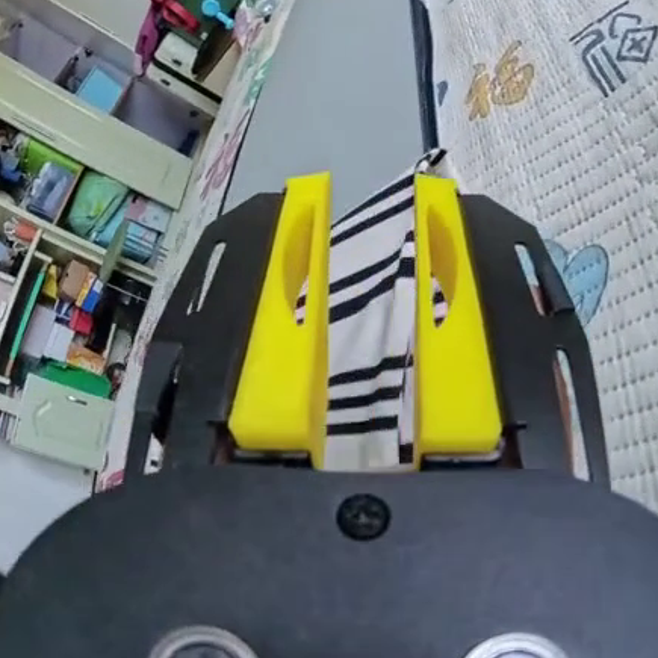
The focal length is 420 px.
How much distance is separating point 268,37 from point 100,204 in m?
2.52

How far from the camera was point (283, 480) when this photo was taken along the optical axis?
59 mm

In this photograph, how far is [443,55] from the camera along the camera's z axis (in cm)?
46.3

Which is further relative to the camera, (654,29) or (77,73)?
(77,73)

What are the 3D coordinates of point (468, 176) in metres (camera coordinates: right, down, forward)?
(0.140, -0.147, 0.390)

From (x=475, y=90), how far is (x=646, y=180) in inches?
9.31

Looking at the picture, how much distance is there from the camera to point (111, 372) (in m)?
3.71

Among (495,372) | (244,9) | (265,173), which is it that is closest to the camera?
(495,372)

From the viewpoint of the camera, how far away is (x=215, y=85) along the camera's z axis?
2537 millimetres

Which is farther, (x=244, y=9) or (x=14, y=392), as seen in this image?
(x=14, y=392)

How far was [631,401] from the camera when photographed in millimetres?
235

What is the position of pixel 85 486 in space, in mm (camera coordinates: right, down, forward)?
(-2115, 1522, 3483)

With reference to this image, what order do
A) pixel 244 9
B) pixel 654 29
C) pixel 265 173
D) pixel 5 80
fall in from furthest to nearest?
pixel 5 80 > pixel 244 9 > pixel 265 173 > pixel 654 29

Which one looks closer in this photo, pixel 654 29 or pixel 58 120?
pixel 654 29

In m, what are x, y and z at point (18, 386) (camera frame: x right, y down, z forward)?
(-2.377, 0.617, 2.922)

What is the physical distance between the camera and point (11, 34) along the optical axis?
106.37 inches

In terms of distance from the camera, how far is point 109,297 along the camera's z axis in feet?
10.79

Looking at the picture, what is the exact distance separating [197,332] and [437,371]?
1.76 inches

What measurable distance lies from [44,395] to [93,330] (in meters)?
0.84

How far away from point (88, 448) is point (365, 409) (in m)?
3.37

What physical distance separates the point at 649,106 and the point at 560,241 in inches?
5.23

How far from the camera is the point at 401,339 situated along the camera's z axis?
35.7cm

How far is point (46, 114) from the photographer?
2.82 m
